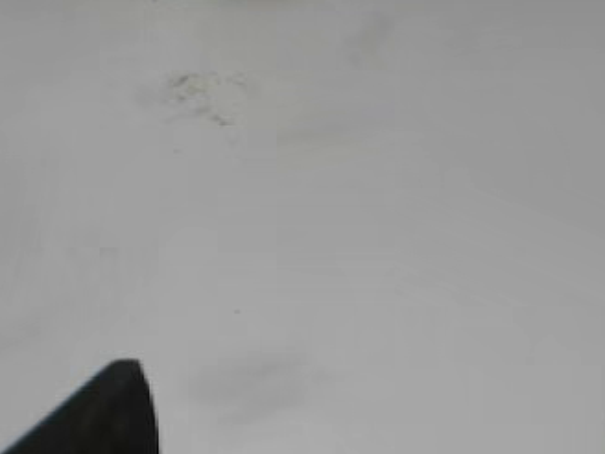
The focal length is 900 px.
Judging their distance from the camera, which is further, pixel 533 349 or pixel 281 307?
pixel 281 307

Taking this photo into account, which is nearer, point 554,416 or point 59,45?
point 554,416

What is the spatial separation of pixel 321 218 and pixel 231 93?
105mm

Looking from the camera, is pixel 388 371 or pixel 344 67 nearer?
pixel 388 371

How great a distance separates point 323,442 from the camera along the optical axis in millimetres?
356

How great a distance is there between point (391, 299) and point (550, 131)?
12.5cm

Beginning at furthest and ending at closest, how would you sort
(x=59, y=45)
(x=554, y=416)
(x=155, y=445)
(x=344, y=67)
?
(x=59, y=45), (x=344, y=67), (x=554, y=416), (x=155, y=445)

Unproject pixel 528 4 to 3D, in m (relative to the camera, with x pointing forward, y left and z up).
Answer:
(0.504, -0.127, 0.126)

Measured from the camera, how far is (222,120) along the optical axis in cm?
48.0

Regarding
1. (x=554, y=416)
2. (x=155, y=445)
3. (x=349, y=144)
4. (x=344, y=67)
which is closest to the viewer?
(x=155, y=445)

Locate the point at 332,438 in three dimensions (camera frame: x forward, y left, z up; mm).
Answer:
(357, -12, -83)

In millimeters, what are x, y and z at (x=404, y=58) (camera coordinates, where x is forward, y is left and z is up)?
(490, -56, 92)

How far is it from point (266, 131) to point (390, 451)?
7.44 inches

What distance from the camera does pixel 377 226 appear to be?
0.42 meters

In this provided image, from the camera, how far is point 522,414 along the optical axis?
0.35 m

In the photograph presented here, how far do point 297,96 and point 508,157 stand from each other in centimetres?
11.9

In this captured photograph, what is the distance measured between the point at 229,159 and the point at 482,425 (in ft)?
0.62

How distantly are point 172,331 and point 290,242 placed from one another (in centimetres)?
6.7

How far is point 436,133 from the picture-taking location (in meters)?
0.45

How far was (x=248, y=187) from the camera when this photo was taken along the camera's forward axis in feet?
1.47

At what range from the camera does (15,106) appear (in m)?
0.51

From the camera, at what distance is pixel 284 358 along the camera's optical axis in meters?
0.38

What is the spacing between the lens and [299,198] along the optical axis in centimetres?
43.8
